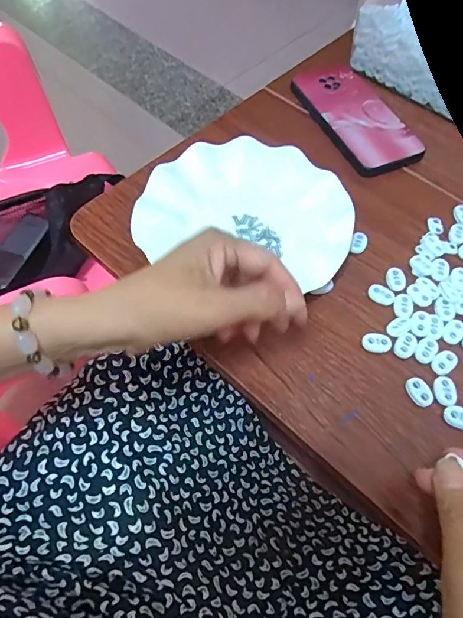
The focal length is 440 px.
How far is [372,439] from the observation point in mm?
322

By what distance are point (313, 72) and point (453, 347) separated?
36.4cm

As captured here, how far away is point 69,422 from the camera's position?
406mm

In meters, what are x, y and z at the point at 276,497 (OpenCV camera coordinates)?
(0.048, 0.205, 0.474)

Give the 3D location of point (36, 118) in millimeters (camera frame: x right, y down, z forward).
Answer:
(-330, -322, 739)

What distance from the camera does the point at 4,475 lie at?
1.266ft

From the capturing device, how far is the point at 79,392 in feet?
1.378

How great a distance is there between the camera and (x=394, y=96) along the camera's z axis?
1.717ft

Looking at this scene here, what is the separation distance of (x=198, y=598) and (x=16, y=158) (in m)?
0.747

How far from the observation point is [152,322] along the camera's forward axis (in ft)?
0.823

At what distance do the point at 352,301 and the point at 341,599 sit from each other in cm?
26.8

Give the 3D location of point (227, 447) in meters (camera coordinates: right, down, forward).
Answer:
(-0.005, 0.151, 0.476)

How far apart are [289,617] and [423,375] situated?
0.797ft

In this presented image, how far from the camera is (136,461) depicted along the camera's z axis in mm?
410

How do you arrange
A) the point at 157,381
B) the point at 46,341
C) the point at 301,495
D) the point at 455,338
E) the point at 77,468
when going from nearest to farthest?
the point at 46,341
the point at 455,338
the point at 77,468
the point at 157,381
the point at 301,495

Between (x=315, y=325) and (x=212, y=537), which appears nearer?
(x=315, y=325)

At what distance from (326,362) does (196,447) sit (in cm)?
18.3

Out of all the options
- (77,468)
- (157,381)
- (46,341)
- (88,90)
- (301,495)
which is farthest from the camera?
(88,90)

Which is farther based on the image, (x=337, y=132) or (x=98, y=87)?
(x=98, y=87)

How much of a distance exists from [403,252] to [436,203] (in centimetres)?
7.7

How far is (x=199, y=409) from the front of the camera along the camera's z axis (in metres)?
0.463

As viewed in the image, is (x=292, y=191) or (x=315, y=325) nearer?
(x=315, y=325)

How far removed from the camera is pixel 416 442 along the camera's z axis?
0.322 metres
